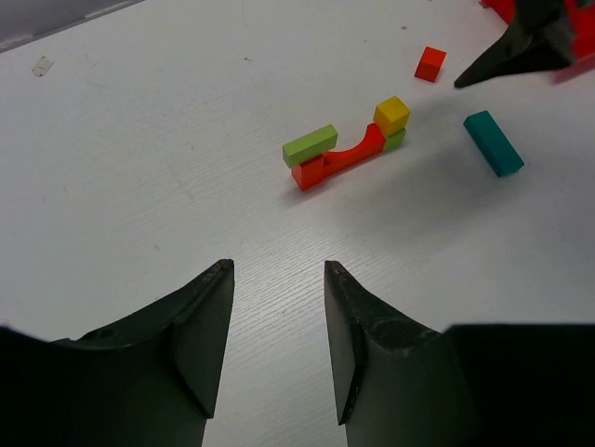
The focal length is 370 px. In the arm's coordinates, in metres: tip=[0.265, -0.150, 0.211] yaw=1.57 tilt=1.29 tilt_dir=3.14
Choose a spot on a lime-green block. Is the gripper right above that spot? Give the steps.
Lime-green block: pixel (310, 143)
Where the gripper would land: (286, 332)
Gap right in the picture ~ 0.023 m
Gap up in the picture ~ 0.152 m
Picture right, in the arm's axes = (cos(yaw), sin(yaw)) = (cos(1.57), sin(1.57)) = (0.001, 1.000)
Picture up, in the arm's axes = (-sin(yaw), cos(yaw)) = (-1.000, 0.001)
Move = gap right * picture right + gap up * picture up = 0.023 * (0.001, 1.000) + 0.152 * (-1.000, 0.001) = (-0.152, 0.023) m
Target = tip + move = (0.265, -0.150) + (-0.152, 0.023) = (0.113, -0.127) m
Length of the move = sqrt((-0.152)**2 + 0.023**2) = 0.154 m
Lined up (within 0.02 m)? 0.154 >= 0.02, so no
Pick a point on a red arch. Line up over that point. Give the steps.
Red arch: pixel (341, 159)
Where the gripper would land: (286, 332)
Gap right in the picture ~ 0.056 m
Gap up in the picture ~ 0.167 m
Picture right, in the arm's axes = (cos(yaw), sin(yaw)) = (cos(1.57), sin(1.57)) = (0.001, 1.000)
Picture up, in the arm's axes = (-sin(yaw), cos(yaw)) = (-1.000, 0.001)
Move = gap right * picture right + gap up * picture up = 0.056 * (0.001, 1.000) + 0.167 * (-1.000, 0.001) = (-0.167, 0.056) m
Target = tip + move = (0.265, -0.150) + (-0.167, 0.056) = (0.098, -0.094) m
Length of the move = sqrt((-0.167)**2 + 0.056**2) = 0.176 m
Lined up before moving (within 0.02 m)? 0.176 >= 0.02, so no
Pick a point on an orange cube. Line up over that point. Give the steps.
Orange cube: pixel (430, 62)
Where the gripper would land: (286, 332)
Gap right in the picture ~ 0.165 m
Gap up in the picture ~ 0.292 m
Picture right, in the arm's axes = (cos(yaw), sin(yaw)) = (cos(1.57), sin(1.57)) = (0.001, 1.000)
Picture up, in the arm's axes = (-sin(yaw), cos(yaw)) = (-1.000, 0.001)
Move = gap right * picture right + gap up * picture up = 0.165 * (0.001, 1.000) + 0.292 * (-1.000, 0.001) = (-0.292, 0.165) m
Target = tip + move = (0.265, -0.150) + (-0.292, 0.165) = (-0.027, 0.015) m
Length of the move = sqrt((-0.292)**2 + 0.165**2) = 0.335 m
Lined up before moving (within 0.02 m)? 0.335 >= 0.02, so no
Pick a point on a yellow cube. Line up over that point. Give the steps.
Yellow cube: pixel (393, 115)
Where the gripper would land: (286, 332)
Gap right in the picture ~ 0.106 m
Gap up in the picture ~ 0.197 m
Picture right, in the arm's axes = (cos(yaw), sin(yaw)) = (cos(1.57), sin(1.57)) = (0.001, 1.000)
Picture up, in the arm's axes = (-sin(yaw), cos(yaw)) = (-1.000, 0.001)
Move = gap right * picture right + gap up * picture up = 0.106 * (0.001, 1.000) + 0.197 * (-1.000, 0.001) = (-0.197, 0.106) m
Target = tip + move = (0.265, -0.150) + (-0.197, 0.106) = (0.068, -0.044) m
Length of the move = sqrt((-0.197)**2 + 0.106**2) = 0.224 m
Lined up before moving (within 0.02 m)? 0.224 >= 0.02, so no
